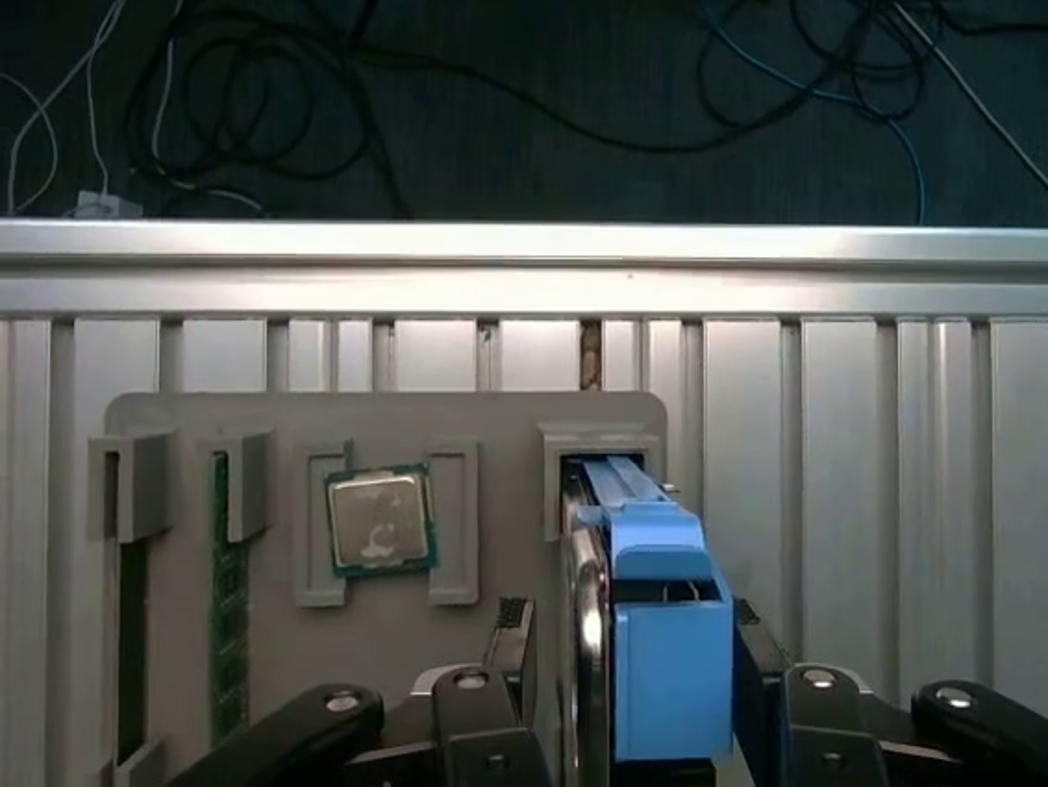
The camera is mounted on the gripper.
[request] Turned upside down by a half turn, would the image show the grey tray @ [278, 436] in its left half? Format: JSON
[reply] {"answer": "no"}
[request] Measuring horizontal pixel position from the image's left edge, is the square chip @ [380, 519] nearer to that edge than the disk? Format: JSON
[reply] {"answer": "yes"}
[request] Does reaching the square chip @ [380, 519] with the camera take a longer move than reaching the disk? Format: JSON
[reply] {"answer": "yes"}
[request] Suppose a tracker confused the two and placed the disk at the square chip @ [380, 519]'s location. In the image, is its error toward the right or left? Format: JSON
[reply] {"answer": "left"}
